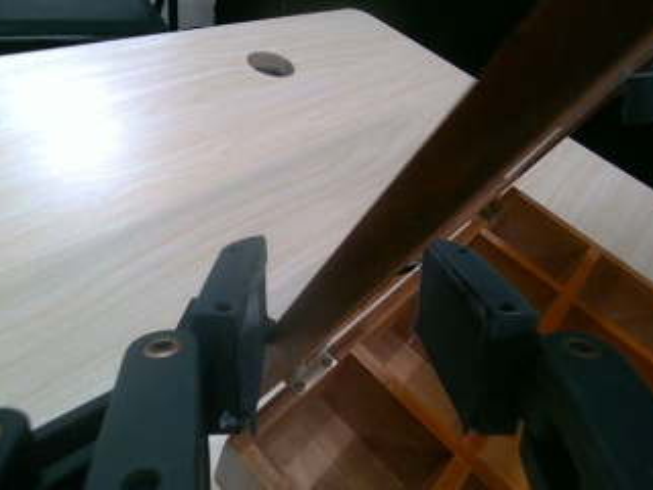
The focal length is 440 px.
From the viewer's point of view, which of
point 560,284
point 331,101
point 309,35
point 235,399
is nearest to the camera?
point 235,399

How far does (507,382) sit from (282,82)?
40.1 cm

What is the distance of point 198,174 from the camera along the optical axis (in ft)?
1.012

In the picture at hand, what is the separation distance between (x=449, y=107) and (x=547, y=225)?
0.772ft

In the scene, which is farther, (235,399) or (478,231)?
(478,231)

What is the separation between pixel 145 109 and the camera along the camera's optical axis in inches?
13.36

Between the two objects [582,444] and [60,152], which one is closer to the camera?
[582,444]

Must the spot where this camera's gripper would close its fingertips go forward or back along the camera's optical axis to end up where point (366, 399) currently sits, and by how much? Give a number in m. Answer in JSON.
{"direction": "forward", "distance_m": 0.083}

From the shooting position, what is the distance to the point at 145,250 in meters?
0.254

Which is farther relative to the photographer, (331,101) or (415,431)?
(331,101)

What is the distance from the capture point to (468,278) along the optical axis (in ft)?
0.270

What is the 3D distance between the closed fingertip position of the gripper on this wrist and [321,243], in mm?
187

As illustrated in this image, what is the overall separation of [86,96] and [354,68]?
28.3 centimetres

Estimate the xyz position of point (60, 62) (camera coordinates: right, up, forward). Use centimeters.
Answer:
(-21.9, 15.1, 34.7)

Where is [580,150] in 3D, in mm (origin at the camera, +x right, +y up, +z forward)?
(284, 107, 512)

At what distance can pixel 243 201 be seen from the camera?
304 mm

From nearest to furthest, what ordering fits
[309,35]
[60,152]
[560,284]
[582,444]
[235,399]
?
[582,444] < [235,399] < [560,284] < [60,152] < [309,35]

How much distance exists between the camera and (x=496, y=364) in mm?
73

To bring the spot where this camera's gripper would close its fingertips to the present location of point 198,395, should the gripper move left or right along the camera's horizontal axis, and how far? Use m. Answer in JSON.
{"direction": "left", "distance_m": 0.020}

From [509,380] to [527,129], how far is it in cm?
4.4

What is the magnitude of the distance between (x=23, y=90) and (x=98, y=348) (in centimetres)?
22.7

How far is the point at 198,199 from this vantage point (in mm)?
293

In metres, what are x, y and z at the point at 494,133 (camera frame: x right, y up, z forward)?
(0.019, 0.013, 0.051)

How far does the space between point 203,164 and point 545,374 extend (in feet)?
0.950

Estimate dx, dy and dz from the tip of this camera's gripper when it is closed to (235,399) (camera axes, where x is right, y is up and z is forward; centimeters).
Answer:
(-1.9, -2.0, -3.8)

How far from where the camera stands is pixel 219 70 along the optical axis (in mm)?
408

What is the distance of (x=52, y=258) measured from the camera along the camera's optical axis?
232 mm
